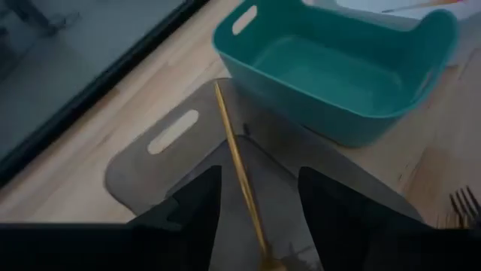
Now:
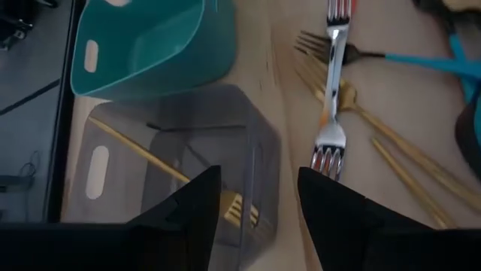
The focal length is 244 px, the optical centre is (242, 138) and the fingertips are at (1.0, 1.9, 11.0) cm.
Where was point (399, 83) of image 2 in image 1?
out of view
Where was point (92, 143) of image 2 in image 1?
[195, 104]
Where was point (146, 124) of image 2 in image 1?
[243, 123]
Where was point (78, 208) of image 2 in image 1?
[131, 155]
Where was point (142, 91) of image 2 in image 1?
[265, 93]
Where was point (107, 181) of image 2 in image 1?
[173, 145]
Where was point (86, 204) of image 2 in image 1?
[141, 154]
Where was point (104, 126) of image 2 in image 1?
[220, 98]
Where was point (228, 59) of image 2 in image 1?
[365, 140]
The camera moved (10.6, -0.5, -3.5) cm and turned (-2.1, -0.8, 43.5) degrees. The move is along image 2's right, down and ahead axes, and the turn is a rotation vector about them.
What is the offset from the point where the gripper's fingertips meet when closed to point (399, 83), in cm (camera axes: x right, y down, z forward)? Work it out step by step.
Match in image 1: out of view, so can't triangulate
Depth ≈ 19.4 cm
Right of the camera = (x - centre x) · depth / focal length = (399 - 242) · 19.4 / 244 = 12.5 cm
Down from the camera = (y - centre y) · depth / focal length = (83 - 138) · 19.4 / 244 = -4.4 cm
From the fingertips = (right, down, depth) - fingertips = (12.5, -4.4, 19.4) - (1.0, 1.9, 11.0) = (11.5, -6.3, 8.4) cm
Between the fingers? no
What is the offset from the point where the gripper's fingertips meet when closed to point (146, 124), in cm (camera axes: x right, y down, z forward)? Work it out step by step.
Match in image 1: (243, 123)
Lens distortion: small
Corrected for the turn = (243, 123) rotated by (2.1, 0.8, -43.5) degrees = (232, 117)
Parallax in x = 232 - 146 = 86 px
Pixels from centre = 232 - 242 = -10 px
Depth = (focal length · move right - pixels from centre · move ahead) / parallax = (244 · 10.6 - (-10) · (-3.5)) / 86 = (2586.4 - 35) / 86 = 2551.4 / 86 = 29.7 cm
Right of the camera = (x - centre x) · depth / focal length = (146 - 242) · 29.7 / 244 = -11.7 cm
Down from the camera = (y - centre y) · depth / focal length = (124 - 138) · 29.7 / 244 = -1.7 cm
From the fingertips = (right, down, depth) - fingertips = (-11.7, -1.7, 29.7) - (1.0, 1.9, 11.0) = (-12.7, -3.6, 18.7) cm
Between the fingers? no
